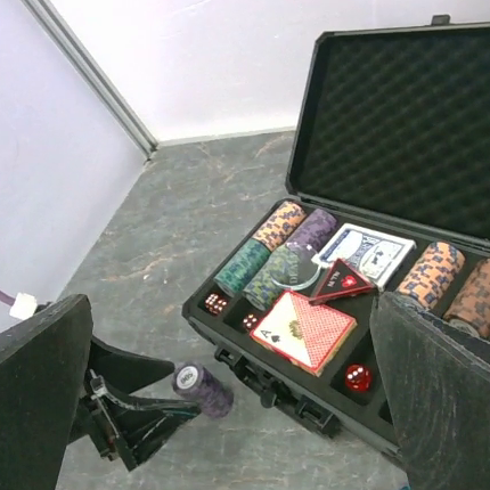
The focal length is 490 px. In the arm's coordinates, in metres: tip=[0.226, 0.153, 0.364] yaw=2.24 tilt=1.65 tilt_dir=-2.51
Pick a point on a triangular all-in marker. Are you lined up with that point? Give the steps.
Triangular all-in marker: pixel (343, 282)
Spot straight below the gripper: below the image
Gap right in the image ≈ -0.027 m
Gap up in the image ≈ 0.227 m
Image right, in the arm's axes = (cos(yaw), sin(yaw)) = (cos(2.24), sin(2.24)) = (-0.620, 0.784)
Image up, in the arm's axes = (-sin(yaw), cos(yaw)) = (-0.784, -0.620)
Move = gap right * image right + gap up * image up = -0.027 * (-0.620, 0.784) + 0.227 * (-0.784, -0.620) = (-0.161, -0.162) m
Goal = tip + move = (0.226, 0.153) + (-0.161, -0.162) = (0.065, -0.009) m
Length of the move = sqrt((-0.161)^2 + (-0.162)^2) = 0.228 m
Lined up (within 0.02 m)? 0.228 >= 0.02, so no
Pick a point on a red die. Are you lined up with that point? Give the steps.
Red die: pixel (357, 373)
Spot straight below the gripper: below the image
Gap right in the image ≈ -0.034 m
Gap up in the image ≈ 0.135 m
Image right, in the arm's axes = (cos(yaw), sin(yaw)) = (cos(2.24), sin(2.24)) = (-0.620, 0.784)
Image up, in the arm's axes = (-sin(yaw), cos(yaw)) = (-0.784, -0.620)
Move = gap right * image right + gap up * image up = -0.034 * (-0.620, 0.784) + 0.135 * (-0.784, -0.620) = (-0.085, -0.110) m
Goal = tip + move = (0.226, 0.153) + (-0.085, -0.110) = (0.141, 0.043) m
Length of the move = sqrt((-0.085)^2 + (-0.110)^2) = 0.139 m
Lined up (within 0.02 m)? 0.139 >= 0.02, so no
